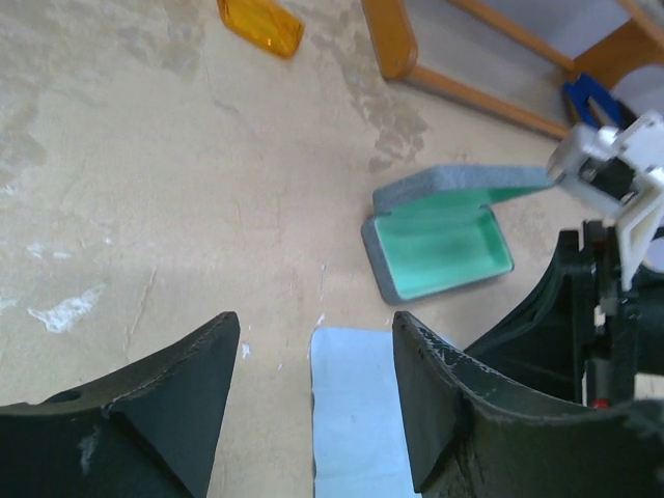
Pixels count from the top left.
(1) What depth does the camera see pixel (217, 205) at? [centimeters]
Solution: 24.4 cm.
(2) Which is more close to camera, pixel (392, 273) or pixel (122, 165)?
Solution: Pixel (122, 165).
(3) what is distance of pixel (31, 169) to the camera
[centimeters]
Solution: 19.4 cm.
